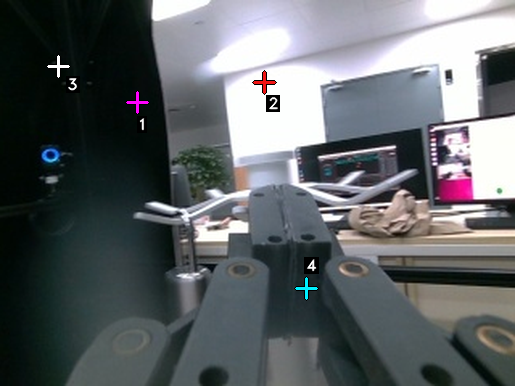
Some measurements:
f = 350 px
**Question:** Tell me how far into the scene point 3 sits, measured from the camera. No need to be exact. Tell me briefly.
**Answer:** The camera is 1.4 m from point 3.

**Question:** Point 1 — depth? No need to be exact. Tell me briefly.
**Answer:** Around 1.4 m.

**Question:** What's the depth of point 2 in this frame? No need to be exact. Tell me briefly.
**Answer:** The camera is 4.5 m from point 2.

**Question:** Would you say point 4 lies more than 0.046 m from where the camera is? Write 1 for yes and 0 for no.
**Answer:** 1

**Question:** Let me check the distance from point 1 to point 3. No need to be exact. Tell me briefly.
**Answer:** About 0.4 m apart.

